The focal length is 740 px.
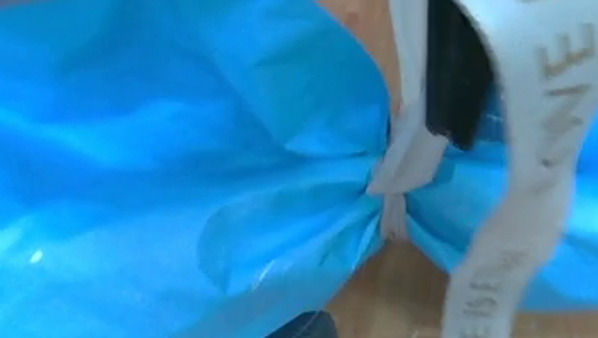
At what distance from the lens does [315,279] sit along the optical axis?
0.779ft

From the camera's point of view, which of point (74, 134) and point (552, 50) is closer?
point (552, 50)

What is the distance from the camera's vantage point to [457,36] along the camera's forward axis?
4.87 inches

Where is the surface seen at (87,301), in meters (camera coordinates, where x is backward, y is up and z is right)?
(-0.238, -0.041, -0.062)

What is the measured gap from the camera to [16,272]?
24.1 centimetres

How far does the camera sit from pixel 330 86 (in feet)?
0.797

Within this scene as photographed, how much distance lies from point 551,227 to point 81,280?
153mm

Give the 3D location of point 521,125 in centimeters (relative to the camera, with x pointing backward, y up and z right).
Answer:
(-11.0, 0.7, 3.4)

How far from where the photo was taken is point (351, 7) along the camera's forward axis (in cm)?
33.6

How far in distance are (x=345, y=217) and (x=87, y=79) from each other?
8.7 cm

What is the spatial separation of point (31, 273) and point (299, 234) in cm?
7.9

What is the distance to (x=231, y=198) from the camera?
0.234m

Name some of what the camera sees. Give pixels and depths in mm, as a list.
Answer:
- ribbon (539,24): 101 mm

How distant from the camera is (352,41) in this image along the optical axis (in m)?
0.244

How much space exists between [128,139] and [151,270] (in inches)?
1.67

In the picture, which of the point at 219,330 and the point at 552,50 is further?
the point at 219,330

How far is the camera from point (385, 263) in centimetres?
29.2
